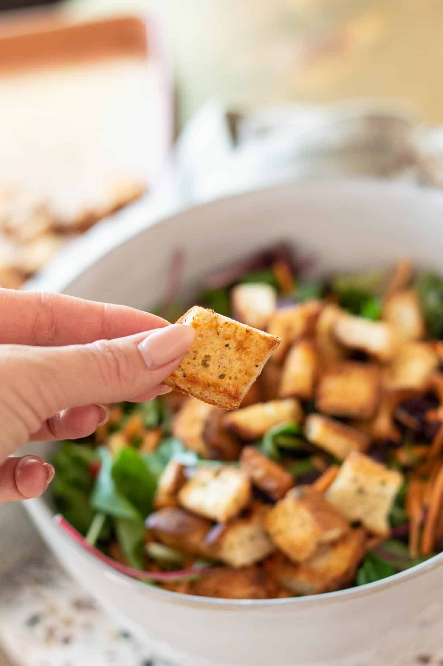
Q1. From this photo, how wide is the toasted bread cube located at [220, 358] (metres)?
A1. Around 0.020 m

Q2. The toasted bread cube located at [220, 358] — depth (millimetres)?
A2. Around 218 mm

